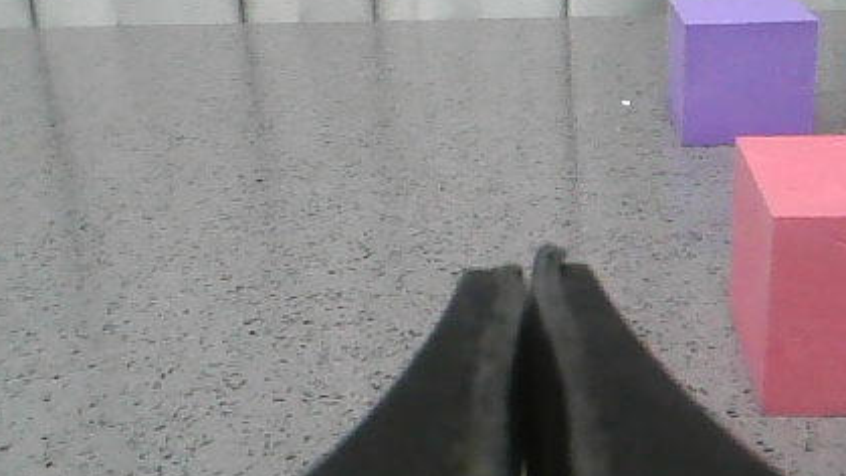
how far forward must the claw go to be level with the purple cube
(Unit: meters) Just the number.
0.334

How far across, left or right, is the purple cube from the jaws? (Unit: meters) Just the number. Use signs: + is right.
0.106

